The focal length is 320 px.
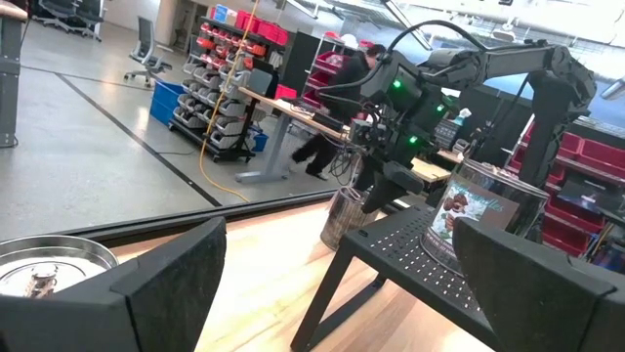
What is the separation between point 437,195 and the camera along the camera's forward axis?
2593mm

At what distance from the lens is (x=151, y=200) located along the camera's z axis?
2252 mm

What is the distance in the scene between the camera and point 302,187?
11.716 feet

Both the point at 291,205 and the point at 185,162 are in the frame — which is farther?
the point at 185,162

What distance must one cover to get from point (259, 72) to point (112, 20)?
4.944 meters

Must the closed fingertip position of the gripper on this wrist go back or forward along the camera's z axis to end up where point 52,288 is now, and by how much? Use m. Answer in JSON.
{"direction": "forward", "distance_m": 0.068}

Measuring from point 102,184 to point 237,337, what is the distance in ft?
7.923

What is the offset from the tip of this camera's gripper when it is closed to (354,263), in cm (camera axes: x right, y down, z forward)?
(5.2, 11.1, 38.2)

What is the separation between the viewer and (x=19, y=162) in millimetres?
2117

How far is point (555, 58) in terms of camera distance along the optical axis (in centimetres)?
50.3

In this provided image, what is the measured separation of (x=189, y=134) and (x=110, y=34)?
430.2cm

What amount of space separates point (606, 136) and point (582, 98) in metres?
5.333

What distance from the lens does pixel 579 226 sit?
458.3 centimetres

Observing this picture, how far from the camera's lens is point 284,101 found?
3089mm

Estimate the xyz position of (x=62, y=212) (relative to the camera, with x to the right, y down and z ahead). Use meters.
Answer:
(-1.463, 0.193, 1.818)

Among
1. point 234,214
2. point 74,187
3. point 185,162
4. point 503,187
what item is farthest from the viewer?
point 185,162

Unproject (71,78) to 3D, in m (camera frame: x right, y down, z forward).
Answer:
(-3.200, -1.322, 4.120)

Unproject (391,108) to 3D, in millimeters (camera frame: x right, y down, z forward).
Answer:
(114, -106, 473)

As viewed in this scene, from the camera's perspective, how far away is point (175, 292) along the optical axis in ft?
0.242

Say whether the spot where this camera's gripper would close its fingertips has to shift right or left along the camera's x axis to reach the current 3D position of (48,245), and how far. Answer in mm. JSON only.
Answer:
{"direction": "left", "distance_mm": 184}

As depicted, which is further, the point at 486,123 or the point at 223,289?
the point at 486,123

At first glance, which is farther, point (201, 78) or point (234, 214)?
point (201, 78)

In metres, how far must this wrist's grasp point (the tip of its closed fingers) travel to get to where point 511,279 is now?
0.050

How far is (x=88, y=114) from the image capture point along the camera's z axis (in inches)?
131.57

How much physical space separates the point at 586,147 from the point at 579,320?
590.6 centimetres

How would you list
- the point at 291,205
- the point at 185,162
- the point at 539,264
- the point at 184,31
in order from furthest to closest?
the point at 184,31, the point at 185,162, the point at 291,205, the point at 539,264

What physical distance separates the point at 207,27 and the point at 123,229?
11.649ft
